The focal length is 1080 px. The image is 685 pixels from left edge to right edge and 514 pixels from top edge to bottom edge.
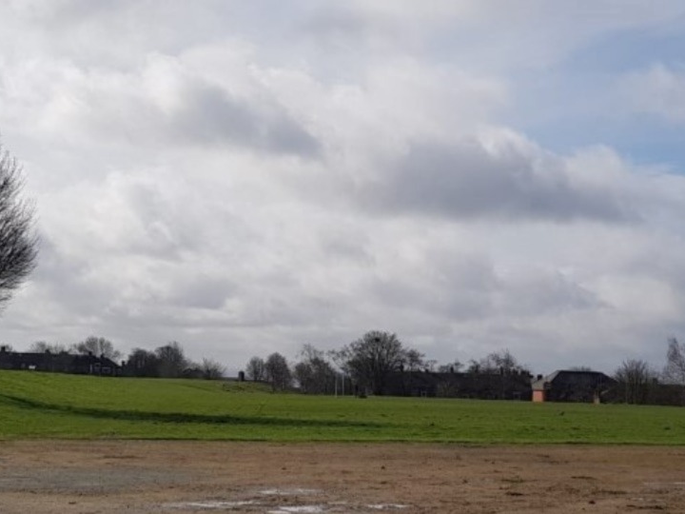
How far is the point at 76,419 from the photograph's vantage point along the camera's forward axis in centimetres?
4037

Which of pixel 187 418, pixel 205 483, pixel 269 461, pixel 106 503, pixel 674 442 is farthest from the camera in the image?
pixel 187 418

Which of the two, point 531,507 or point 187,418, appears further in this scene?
point 187,418

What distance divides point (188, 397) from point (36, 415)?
35.6m

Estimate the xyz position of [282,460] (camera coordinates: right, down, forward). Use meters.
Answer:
(-1.37, 4.62, 24.58)

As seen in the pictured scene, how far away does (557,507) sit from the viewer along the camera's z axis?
16.7 meters

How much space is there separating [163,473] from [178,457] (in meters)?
3.93

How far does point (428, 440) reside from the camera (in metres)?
32.6

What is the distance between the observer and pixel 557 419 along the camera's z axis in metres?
54.3

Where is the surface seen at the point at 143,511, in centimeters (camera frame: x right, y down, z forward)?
(-283, 361, 1530)

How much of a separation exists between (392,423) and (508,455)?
16813 mm

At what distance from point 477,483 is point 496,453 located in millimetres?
8047

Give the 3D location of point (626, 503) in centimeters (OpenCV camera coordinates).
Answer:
(460, 398, 1758)

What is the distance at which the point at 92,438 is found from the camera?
30.5 m

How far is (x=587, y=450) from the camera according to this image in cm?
2992

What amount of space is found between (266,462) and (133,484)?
5.52 m

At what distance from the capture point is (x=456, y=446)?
30185 millimetres

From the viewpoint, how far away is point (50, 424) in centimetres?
3696

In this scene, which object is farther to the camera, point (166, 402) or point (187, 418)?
point (166, 402)

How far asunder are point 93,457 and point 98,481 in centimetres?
527

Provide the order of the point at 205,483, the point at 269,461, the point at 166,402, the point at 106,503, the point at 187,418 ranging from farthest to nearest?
the point at 166,402 → the point at 187,418 → the point at 269,461 → the point at 205,483 → the point at 106,503

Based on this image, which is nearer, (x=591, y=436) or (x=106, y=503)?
(x=106, y=503)

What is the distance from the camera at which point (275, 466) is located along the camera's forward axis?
22811 mm
